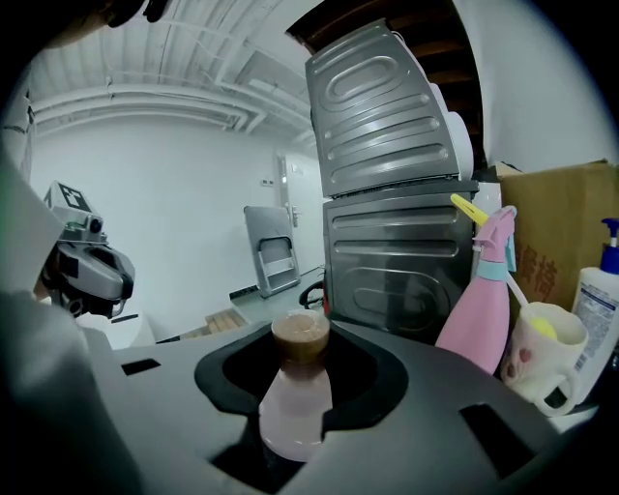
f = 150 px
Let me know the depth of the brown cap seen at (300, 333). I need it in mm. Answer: 85 millimetres
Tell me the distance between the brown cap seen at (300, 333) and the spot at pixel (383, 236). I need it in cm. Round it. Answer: 45 centimetres
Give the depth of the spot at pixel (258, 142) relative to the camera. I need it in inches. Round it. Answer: 72 inches
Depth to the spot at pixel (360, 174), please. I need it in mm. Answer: 458 millimetres
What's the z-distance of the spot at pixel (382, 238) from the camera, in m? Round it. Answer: 0.45 metres
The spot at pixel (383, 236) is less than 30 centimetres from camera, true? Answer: no
